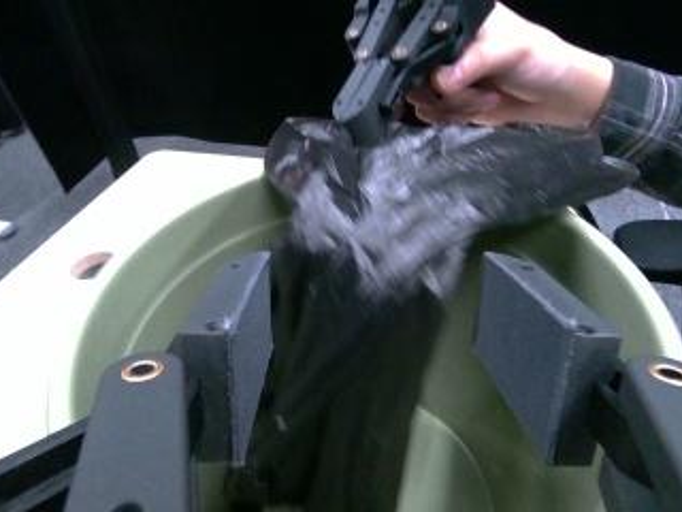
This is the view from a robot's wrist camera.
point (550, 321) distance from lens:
3.1 inches.
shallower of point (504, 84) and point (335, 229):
Point (335, 229).
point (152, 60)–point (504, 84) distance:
59.3 inches.
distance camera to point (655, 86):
11.9 inches.
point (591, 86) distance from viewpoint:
11.7 inches.
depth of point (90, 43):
57.0 inches.
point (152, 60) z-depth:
59.0 inches.
